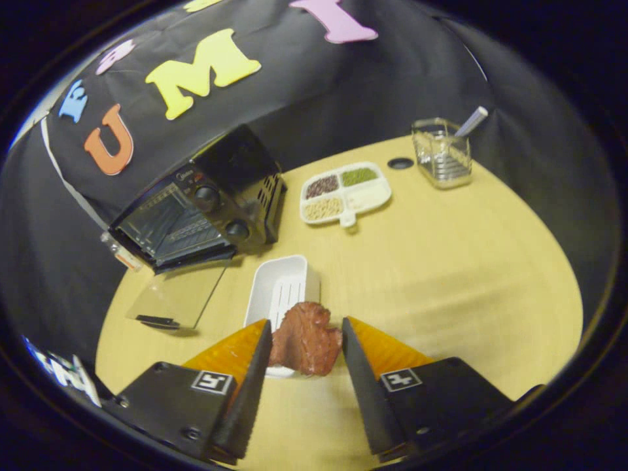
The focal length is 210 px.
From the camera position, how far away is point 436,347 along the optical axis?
0.147 meters

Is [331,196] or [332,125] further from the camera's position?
[332,125]

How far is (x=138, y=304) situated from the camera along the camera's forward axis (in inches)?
14.73

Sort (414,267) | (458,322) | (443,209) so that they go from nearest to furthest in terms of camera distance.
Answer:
(458,322) < (414,267) < (443,209)

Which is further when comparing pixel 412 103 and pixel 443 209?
pixel 412 103

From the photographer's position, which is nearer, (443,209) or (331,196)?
(443,209)

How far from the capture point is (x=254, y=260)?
347mm

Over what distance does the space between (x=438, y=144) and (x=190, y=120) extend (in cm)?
66.9

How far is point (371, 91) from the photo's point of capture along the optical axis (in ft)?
1.467

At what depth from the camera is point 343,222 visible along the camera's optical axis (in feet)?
1.022

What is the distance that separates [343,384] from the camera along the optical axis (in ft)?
0.490

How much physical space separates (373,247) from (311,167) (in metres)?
0.357

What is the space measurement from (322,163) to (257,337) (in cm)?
50.8

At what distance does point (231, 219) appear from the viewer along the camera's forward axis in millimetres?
285

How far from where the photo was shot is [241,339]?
0.106 meters

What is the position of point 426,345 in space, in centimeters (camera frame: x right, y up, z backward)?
(11.0, -12.0, -15.3)

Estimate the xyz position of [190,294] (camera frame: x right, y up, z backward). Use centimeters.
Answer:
(-23.5, -12.9, -33.5)

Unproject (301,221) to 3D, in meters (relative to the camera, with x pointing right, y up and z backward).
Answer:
(-0.023, 0.029, -0.376)

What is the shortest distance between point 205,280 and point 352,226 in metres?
0.287

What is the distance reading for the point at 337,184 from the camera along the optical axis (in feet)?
1.292

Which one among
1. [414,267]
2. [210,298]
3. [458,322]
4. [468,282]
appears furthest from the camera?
[210,298]

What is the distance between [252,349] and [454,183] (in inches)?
14.39

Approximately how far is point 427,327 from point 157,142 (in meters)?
0.872
